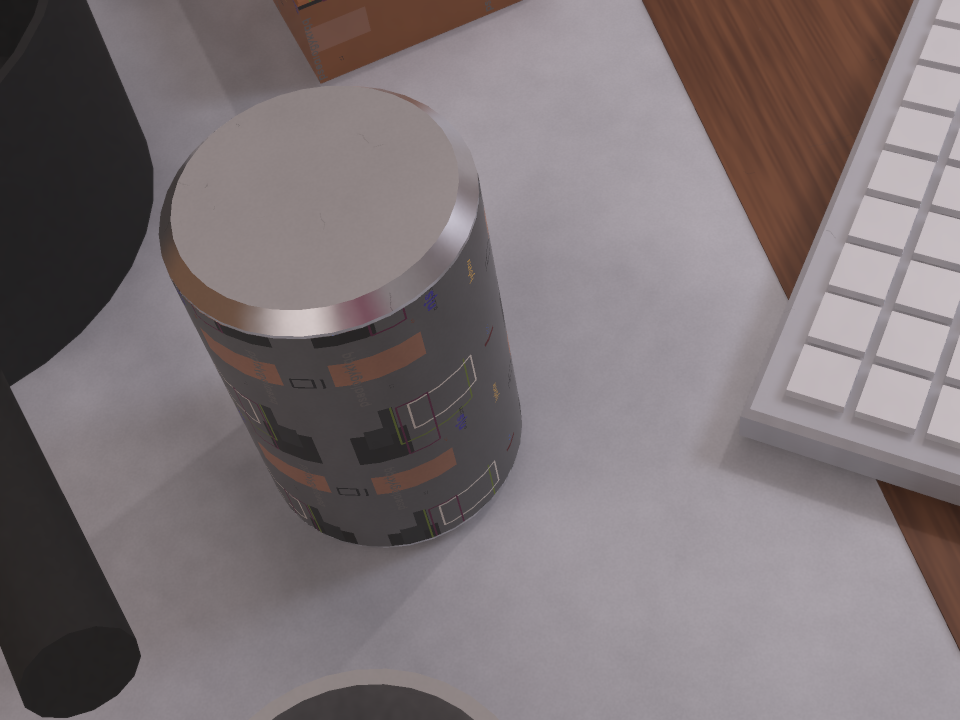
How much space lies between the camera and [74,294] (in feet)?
1.39

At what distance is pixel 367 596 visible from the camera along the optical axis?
0.37 m

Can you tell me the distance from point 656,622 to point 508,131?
18.3 centimetres

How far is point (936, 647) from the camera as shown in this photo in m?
0.34

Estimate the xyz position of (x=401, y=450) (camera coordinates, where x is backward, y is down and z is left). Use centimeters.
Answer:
(-33.2, 2.2, 1.9)

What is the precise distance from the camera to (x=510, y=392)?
363 mm

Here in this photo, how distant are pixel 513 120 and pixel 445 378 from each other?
167 mm

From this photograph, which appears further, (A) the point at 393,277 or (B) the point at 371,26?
(B) the point at 371,26

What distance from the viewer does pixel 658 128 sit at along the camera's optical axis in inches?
17.78

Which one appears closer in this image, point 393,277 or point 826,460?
point 393,277

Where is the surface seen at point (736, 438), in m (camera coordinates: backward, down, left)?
(-0.383, 0.022, -0.072)

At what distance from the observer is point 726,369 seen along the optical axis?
1.300 feet

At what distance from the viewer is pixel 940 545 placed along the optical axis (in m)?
0.36

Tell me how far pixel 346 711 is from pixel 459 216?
0.11 m

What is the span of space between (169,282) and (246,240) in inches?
5.84

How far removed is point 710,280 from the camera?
0.41m

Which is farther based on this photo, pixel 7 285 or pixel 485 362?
pixel 7 285
